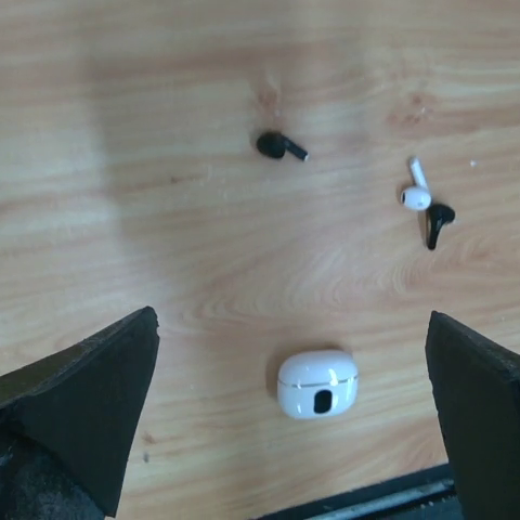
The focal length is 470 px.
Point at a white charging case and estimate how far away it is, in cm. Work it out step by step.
Pixel: (319, 374)
Endpoints: (277, 384), (358, 384)
Apparent size = 358 − 277 = 81 px
Physical size ≈ 5.3 cm
Depth = focal length × physical size / apparent size = 470 × 5.3 / 81 = 30.8 cm
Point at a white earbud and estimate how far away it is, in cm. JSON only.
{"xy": [415, 195], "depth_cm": 29.5}
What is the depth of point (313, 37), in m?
0.262
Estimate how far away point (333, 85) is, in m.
0.272
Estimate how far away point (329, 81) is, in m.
0.271
